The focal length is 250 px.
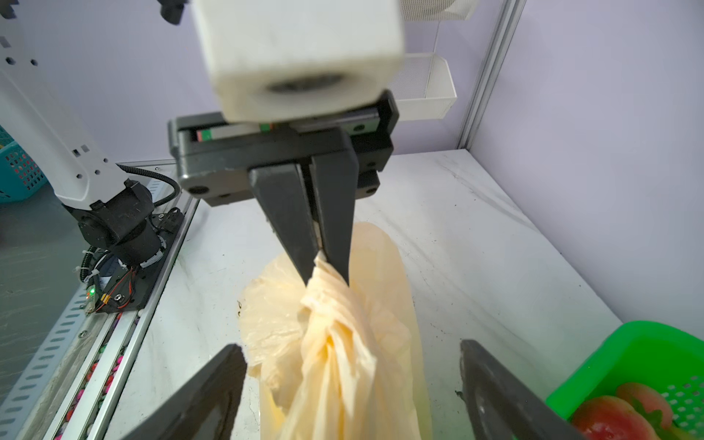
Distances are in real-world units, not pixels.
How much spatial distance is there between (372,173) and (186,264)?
0.430 meters

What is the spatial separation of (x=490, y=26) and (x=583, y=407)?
26.35 inches

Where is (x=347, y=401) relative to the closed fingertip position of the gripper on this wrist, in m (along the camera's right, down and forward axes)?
(0.001, -0.002, -0.026)

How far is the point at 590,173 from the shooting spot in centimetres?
41.9

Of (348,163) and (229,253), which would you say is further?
(229,253)

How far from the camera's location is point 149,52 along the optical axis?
1.693ft

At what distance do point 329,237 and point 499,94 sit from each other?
2.274 ft

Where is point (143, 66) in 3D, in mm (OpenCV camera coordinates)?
(-438, -295, 530)

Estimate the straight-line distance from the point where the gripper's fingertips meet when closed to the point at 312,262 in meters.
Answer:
0.035

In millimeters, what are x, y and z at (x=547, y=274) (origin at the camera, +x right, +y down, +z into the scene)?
(347, 101, 429)

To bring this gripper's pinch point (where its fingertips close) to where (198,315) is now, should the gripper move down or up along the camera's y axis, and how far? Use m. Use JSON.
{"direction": "down", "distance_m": 0.096}

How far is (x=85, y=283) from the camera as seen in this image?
416mm

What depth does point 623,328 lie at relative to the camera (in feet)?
0.893

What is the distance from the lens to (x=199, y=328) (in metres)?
0.365

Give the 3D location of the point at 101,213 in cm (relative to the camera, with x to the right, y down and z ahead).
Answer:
(-33.5, 0.1, 33.7)

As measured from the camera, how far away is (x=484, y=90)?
0.638 meters

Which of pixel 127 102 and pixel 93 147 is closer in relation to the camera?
pixel 93 147

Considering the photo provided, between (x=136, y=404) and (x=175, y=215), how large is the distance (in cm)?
30.5

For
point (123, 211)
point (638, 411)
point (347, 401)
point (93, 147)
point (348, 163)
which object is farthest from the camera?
point (123, 211)

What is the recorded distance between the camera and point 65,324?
1.214 ft

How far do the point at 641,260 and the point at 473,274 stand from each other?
0.739 ft

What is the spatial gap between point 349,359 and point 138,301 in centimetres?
46.3

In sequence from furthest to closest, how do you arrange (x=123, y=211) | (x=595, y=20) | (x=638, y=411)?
(x=595, y=20) > (x=123, y=211) > (x=638, y=411)

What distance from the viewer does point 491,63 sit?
59.7 cm

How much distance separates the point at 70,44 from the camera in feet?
1.604

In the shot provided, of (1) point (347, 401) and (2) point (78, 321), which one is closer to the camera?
(1) point (347, 401)

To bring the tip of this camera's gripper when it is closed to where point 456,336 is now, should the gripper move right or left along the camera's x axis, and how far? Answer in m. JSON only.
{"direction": "right", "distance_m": 0.160}
